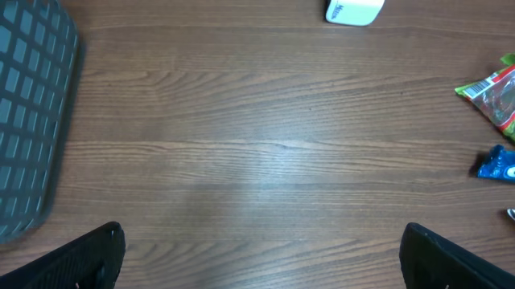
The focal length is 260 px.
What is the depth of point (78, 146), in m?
0.422
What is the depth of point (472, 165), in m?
0.455
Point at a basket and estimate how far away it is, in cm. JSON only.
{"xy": [42, 53], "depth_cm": 33.3}
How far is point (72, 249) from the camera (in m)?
0.071
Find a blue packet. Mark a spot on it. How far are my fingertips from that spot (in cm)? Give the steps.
Where the fingertips would meet: pixel (255, 237), depth ≈ 9.5 cm
Blue packet: pixel (497, 167), depth ≈ 42.1 cm
Forward = object depth - fingertip depth = 42.1 - 9.5 = 32.6 cm
Right of the fingertips ≈ 39.1 cm
Down from the fingertips ≈ 0.3 cm
Distance = √(forward² + right² + down²) = √(32.6² + 39.1² + 0.3²) = 50.9 cm
